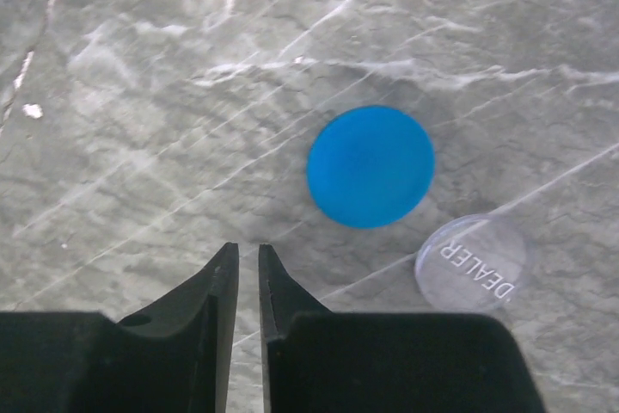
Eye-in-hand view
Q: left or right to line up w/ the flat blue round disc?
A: right
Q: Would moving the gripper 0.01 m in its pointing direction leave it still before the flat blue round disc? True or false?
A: true
